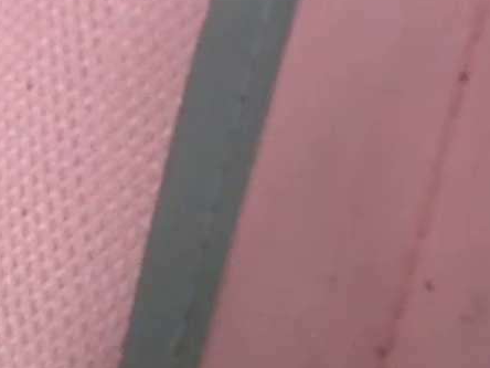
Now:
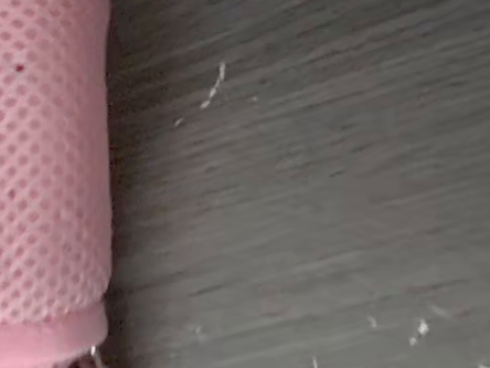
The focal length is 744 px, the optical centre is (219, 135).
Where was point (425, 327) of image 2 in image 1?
out of view
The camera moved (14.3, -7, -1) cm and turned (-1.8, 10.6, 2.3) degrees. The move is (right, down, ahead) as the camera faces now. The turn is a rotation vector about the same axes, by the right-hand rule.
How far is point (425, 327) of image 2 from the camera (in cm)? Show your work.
Match in image 1: out of view, so can't triangulate
Depth by eye ≈ 16.8 cm
